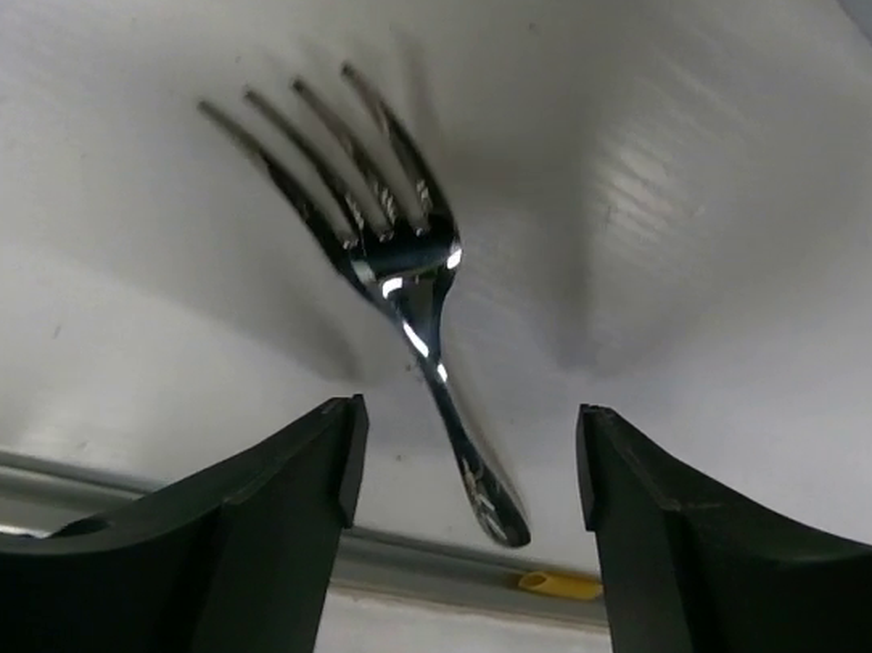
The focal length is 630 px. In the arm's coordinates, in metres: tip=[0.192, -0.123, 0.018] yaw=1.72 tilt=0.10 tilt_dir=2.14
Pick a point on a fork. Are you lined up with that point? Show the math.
Fork: pixel (404, 299)
Spot straight below the gripper: (464, 379)
Gap right in the image ≈ -0.011 m
Gap up in the image ≈ 0.032 m
Image right, in the arm's axes = (cos(yaw), sin(yaw)) = (cos(1.72), sin(1.72)) = (-0.149, 0.989)
Image up, in the arm's axes = (-sin(yaw), cos(yaw)) = (-0.989, -0.149)
Move = gap right * image right + gap up * image up = -0.011 * (-0.149, 0.989) + 0.032 * (-0.989, -0.149) = (-0.030, -0.016) m
New position = tip + move = (0.192, -0.123) + (-0.030, -0.016) = (0.162, -0.139) m
Length of the move = sqrt((-0.030)^2 + (-0.016)^2) = 0.034 m
Lined up (within 0.02 m)? 0.034 >= 0.02, so no
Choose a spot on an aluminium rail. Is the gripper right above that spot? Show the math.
Aluminium rail: pixel (425, 568)
Spot straight below the gripper: (464, 379)
Gap right in the image ≈ -0.019 m
Gap up in the image ≈ -0.122 m
Image right, in the arm's axes = (cos(yaw), sin(yaw)) = (cos(1.72), sin(1.72)) = (-0.149, 0.989)
Image up, in the arm's axes = (-sin(yaw), cos(yaw)) = (-0.989, -0.149)
Move = gap right * image right + gap up * image up = -0.019 * (-0.149, 0.989) + (-0.122) * (-0.989, -0.149) = (0.123, -0.001) m
New position = tip + move = (0.192, -0.123) + (0.123, -0.001) = (0.315, -0.124) m
Length of the move = sqrt(0.123^2 + (-0.001)^2) = 0.123 m
Lined up (within 0.02 m)? 0.123 >= 0.02, so no
